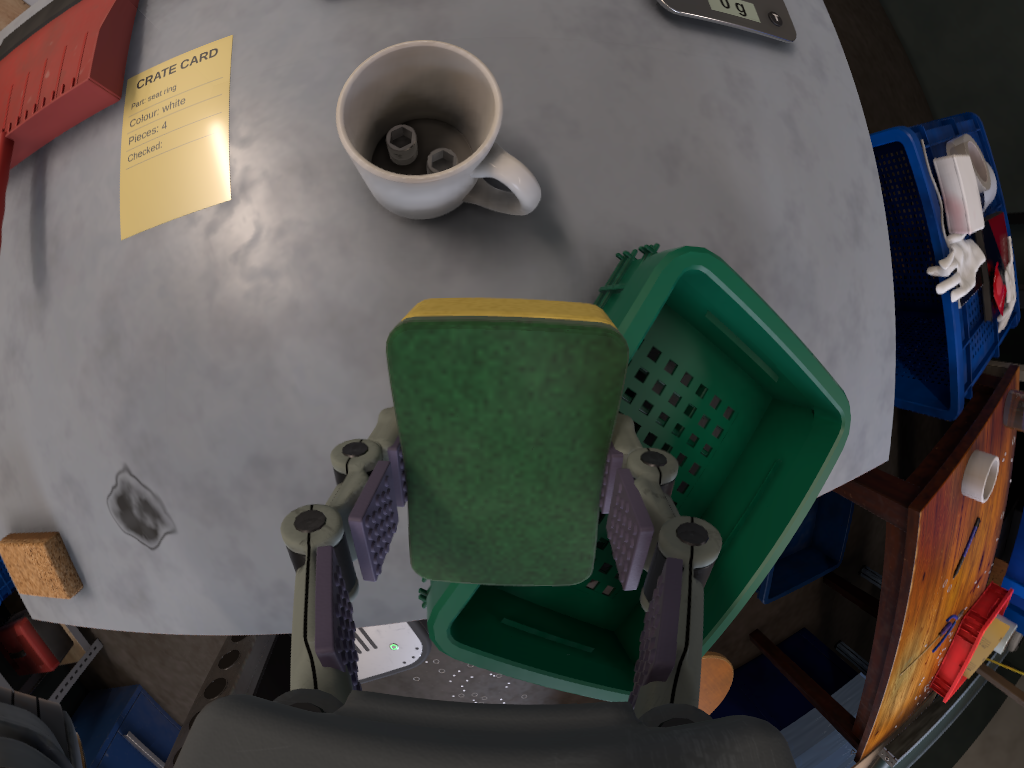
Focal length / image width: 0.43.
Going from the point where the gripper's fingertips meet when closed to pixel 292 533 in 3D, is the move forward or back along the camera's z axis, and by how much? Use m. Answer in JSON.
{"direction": "back", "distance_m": 0.053}

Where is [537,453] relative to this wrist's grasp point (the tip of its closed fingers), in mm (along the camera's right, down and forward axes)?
(10, -5, -14)

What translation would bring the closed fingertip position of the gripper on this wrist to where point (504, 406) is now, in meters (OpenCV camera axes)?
(0.000, -0.019, -0.019)

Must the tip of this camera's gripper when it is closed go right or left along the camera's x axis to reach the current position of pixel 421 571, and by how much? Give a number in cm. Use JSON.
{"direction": "left", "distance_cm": 3.0}

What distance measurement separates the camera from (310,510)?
92 mm

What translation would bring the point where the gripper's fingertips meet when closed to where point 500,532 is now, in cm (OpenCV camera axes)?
(-0.1, 2.3, -0.2)

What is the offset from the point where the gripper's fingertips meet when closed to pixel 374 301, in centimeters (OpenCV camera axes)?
(-8.8, -7.9, 13.9)

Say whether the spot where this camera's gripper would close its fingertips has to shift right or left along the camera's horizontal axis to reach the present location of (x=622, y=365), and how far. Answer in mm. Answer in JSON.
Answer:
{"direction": "right", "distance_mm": 31}

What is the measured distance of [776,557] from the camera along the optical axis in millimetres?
251

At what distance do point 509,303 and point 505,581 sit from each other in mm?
95

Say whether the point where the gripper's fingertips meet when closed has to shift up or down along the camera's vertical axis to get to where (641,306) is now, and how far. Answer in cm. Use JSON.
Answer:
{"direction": "up", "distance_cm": 6.2}

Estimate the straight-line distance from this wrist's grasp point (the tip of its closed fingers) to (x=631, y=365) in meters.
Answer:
0.186

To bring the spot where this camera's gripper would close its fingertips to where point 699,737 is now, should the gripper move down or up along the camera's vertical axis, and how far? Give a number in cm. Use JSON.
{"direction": "down", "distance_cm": 1.6}

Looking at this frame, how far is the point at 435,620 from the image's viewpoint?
0.696ft

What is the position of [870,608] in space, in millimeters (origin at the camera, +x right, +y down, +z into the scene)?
(1388, 869, 1152)

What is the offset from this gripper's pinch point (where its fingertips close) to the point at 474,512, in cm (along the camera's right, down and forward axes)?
(-0.9, 1.5, -0.5)

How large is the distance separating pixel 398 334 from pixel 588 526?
0.083 meters

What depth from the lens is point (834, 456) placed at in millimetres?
247

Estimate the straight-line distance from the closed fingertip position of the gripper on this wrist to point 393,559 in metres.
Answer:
0.219

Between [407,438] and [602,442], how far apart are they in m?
0.055
